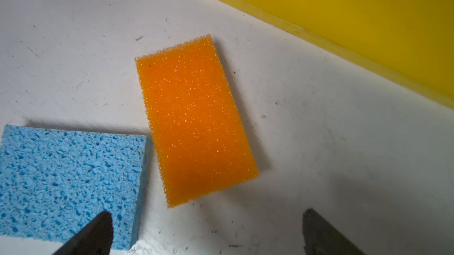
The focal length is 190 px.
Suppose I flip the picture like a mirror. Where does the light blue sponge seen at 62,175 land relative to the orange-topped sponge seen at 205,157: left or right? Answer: right
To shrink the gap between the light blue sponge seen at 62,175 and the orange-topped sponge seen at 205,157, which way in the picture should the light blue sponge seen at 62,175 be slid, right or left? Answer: right
